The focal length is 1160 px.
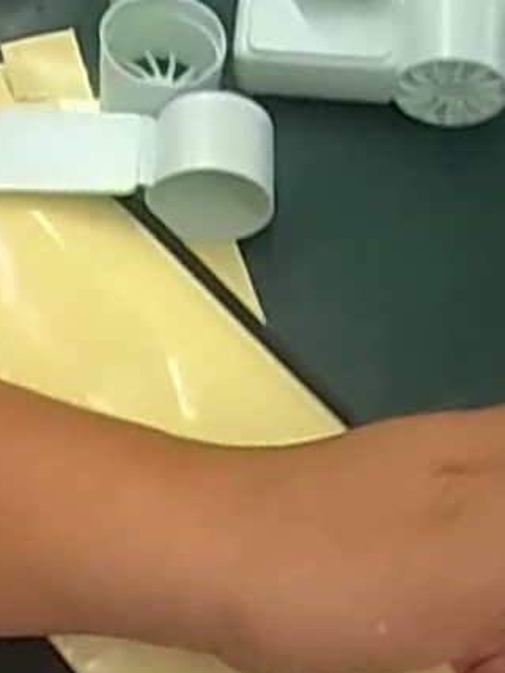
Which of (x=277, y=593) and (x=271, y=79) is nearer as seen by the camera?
(x=277, y=593)

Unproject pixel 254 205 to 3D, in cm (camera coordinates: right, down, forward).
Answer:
(0.0, -4.2, 36.5)

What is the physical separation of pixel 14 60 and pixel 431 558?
9.59 inches

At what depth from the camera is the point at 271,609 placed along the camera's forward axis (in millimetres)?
237

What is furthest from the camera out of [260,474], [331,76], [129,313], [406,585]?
[331,76]

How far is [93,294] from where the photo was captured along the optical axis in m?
0.349

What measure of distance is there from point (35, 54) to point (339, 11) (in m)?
0.104

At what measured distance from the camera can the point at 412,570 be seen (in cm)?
22.3

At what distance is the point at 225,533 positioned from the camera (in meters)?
0.243

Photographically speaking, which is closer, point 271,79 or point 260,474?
point 260,474

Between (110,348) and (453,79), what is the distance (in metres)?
0.140

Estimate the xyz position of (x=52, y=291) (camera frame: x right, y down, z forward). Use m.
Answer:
(-0.060, -0.014, 0.350)

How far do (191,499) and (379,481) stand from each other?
41 millimetres

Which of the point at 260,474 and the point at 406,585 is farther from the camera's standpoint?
the point at 260,474

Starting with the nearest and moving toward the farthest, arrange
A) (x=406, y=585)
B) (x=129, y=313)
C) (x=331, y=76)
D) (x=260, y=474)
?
1. (x=406, y=585)
2. (x=260, y=474)
3. (x=129, y=313)
4. (x=331, y=76)

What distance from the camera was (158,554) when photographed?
0.246m

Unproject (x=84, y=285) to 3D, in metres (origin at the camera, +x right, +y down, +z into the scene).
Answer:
(-0.051, -0.016, 0.350)

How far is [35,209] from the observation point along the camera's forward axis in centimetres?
35.1

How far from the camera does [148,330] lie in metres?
0.347

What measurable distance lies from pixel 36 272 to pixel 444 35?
150 mm

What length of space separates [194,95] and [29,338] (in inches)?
3.54

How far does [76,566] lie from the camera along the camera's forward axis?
253 millimetres

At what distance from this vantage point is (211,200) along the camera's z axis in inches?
14.28
